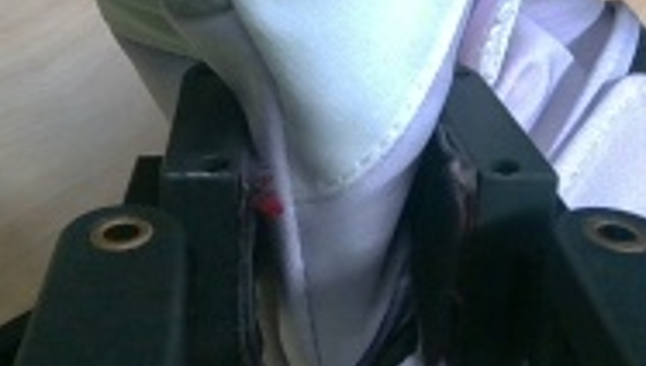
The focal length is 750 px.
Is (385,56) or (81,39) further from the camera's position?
(81,39)

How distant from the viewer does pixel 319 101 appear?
0.078 meters

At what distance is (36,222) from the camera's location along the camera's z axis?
9.33 inches

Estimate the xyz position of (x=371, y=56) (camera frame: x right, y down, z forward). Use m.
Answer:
(0.005, -0.013, 0.078)

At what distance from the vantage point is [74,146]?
25.2 cm

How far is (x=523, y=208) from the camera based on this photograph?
0.250ft

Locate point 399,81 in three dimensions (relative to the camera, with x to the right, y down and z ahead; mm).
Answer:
(8, -11, 80)

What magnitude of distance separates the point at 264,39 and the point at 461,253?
29mm

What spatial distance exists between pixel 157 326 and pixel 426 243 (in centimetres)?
3.7

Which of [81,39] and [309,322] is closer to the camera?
[309,322]

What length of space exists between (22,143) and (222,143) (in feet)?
0.615

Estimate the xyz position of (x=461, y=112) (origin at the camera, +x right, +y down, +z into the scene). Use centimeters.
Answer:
(1.6, -0.8, 8.8)

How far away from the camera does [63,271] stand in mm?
65

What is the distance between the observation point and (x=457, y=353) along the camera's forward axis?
84 millimetres

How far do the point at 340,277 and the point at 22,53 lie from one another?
20.7 centimetres

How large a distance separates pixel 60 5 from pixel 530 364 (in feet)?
0.785

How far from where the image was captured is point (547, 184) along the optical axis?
76 mm

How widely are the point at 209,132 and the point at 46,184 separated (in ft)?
0.588

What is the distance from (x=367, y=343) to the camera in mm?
98

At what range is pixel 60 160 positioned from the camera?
0.248 metres
